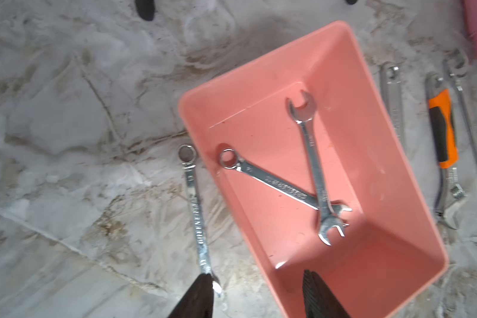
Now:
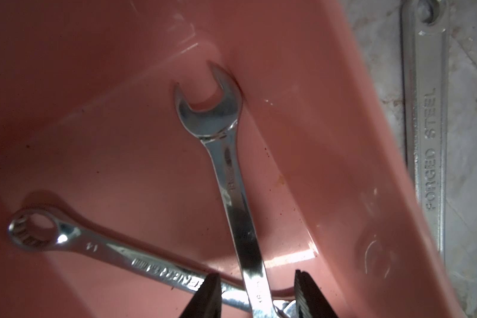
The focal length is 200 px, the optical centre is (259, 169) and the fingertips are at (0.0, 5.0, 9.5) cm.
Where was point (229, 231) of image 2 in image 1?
[307, 168]
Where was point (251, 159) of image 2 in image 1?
[318, 134]
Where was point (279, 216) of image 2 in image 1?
[330, 163]
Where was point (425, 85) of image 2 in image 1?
[393, 105]
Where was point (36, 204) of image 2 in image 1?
[228, 147]
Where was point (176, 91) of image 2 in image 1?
[288, 101]
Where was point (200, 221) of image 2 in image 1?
[294, 162]
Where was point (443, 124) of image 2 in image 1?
[402, 124]
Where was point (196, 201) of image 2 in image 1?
[293, 152]
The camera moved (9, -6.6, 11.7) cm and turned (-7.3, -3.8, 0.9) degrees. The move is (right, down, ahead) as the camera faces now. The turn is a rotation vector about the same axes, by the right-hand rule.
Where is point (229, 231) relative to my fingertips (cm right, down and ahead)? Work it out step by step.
Match in image 1: (307, 168)
Lens distortion: small
Without the rotation = (307, 168) rotated by (7.3, 3.8, -0.9) degrees = (322, 141)
Disparity in x = 322 - 229 = 93 px
Pixels from centre = 322 - 259 = 63 px
Depth = (focal length · move right - pixels from centre · move ahead) / disparity = (200 · 9 - 63 · 11.7) / 93 = (1800 - 737.1) / 93 = 1062.9 / 93 = 11.4 cm
Right of the camera ≈ -1.7 cm
Down from the camera ≈ 3.3 cm
Offset = (right, down, depth) - fingertips = (-1.7, 3.3, 11.4) - (0.0, 5.0, 9.5) = (-1.7, -1.7, 1.9) cm
Between the fingers? no
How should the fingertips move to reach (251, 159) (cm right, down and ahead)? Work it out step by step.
Match in image 1: (318, 134)
Lens distortion: small
Without the rotation = (318, 134) rotated by (7.3, 3.8, -0.9) degrees = (334, 105)
Disparity in x = 334 - 251 = 83 px
Pixels from centre = 334 - 259 = 75 px
Depth = (focal length · move right - pixels from centre · move ahead) / disparity = (200 · 9 - 75 · 11.7) / 83 = (1800 - 877.5) / 83 = 922.5 / 83 = 11.1 cm
Right of the camera = (x - centre x) · depth / focal length = (251 - 259) · 11.1 / 200 = -0.4 cm
Down from the camera = (y - centre y) · depth / focal length = (159 - 169) · 11.1 / 200 = -0.6 cm
Offset = (right, down, depth) - fingertips = (-0.4, -0.6, 11.1) - (0.0, 5.0, 9.5) = (-0.4, -5.6, 1.6) cm
Between the fingers? no
